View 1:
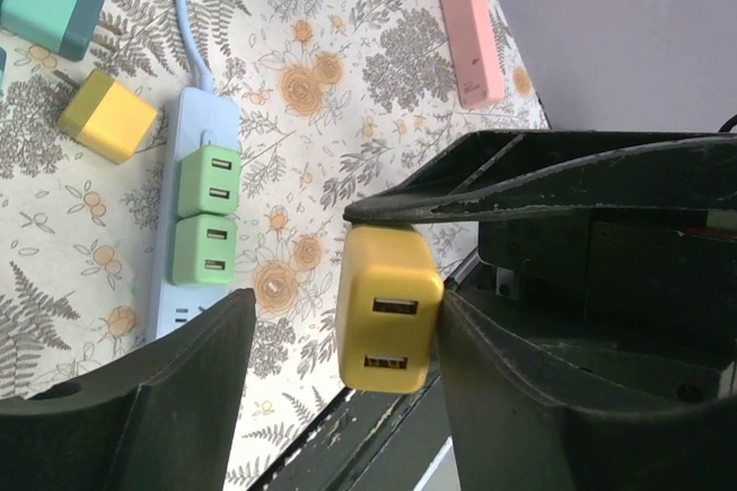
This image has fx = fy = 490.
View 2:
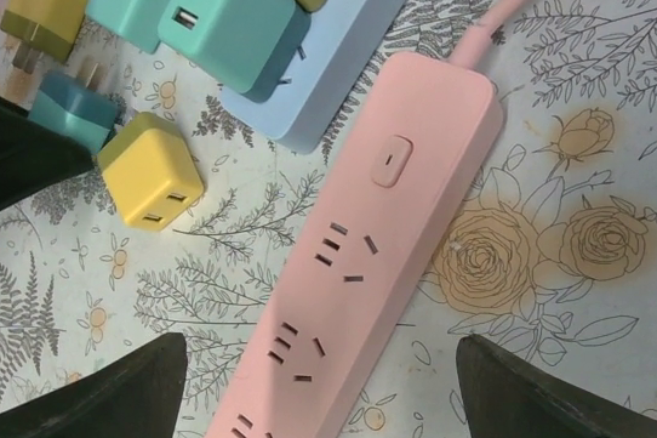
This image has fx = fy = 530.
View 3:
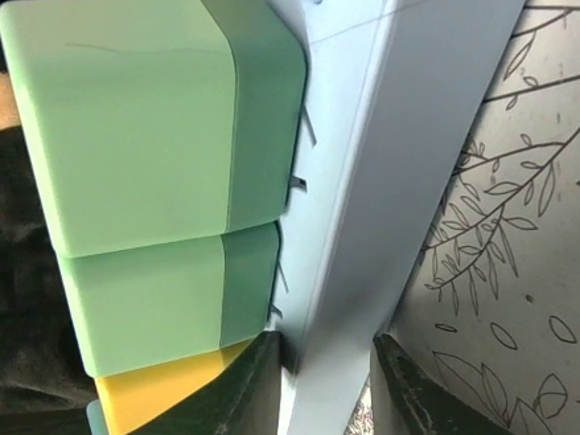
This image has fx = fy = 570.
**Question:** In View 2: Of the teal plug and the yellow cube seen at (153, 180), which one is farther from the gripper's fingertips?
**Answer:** The yellow cube.

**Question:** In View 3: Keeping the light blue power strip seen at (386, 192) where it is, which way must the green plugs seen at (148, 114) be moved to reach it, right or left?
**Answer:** Right.

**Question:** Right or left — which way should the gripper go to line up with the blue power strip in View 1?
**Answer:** Left.

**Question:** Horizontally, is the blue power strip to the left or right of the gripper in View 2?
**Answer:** Left.

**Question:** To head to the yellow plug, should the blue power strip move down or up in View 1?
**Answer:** Down.

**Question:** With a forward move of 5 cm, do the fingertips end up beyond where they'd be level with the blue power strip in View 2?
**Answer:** No.

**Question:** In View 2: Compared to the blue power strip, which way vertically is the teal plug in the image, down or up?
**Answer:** Up.

